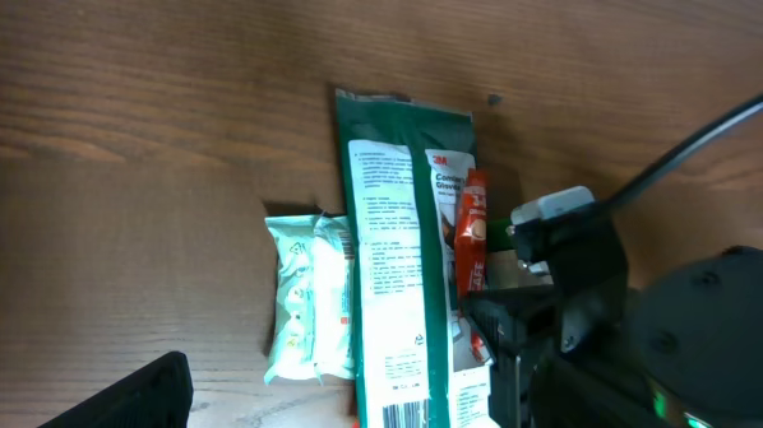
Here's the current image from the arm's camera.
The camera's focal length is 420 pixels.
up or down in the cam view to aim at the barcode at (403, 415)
down
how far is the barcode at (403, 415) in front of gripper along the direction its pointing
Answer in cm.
13.3
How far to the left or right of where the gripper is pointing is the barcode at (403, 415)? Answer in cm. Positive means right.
3.3
